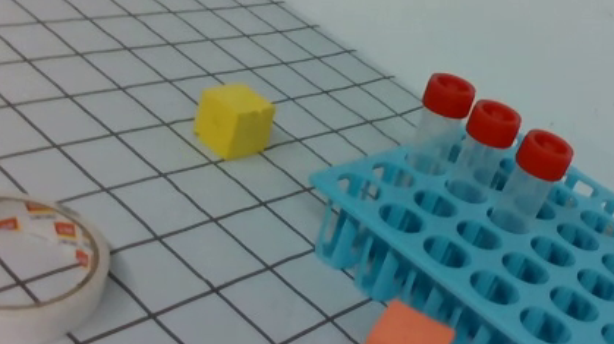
> What's the minimum gripper opening that fits around the red-capped test tube at (544, 154)? Use centimetres. Reply in plain English.
The red-capped test tube at (544, 154): about 2.2 centimeters.
> Planning a pinch grasp: is the yellow cube at (235, 116) narrower than the 3 centimeters finger gap? (Y/N)
N.
> Measure longest side of the red-capped test tube at (544, 154). Use centimetres. Reply in plain English.
Around 6.0 centimeters, longest side.
> Depth reading at the blue rack at (583, 308)? Use centimetres. Reply in plain English.
About 47.3 centimeters.
